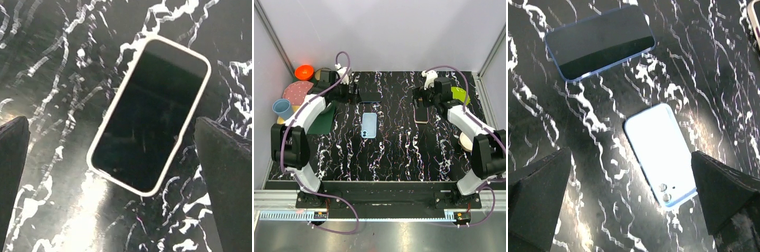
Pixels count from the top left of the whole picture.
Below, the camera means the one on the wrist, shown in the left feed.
Along the gripper's pointing direction, how far is the fingertip plane from the phone at 150,115? No need to be exact. 8 cm in the pointing direction.
Estimate how far the phone at 150,115 sits to the left or right of the gripper tips. No need to be exact. That's 4 cm to the right.
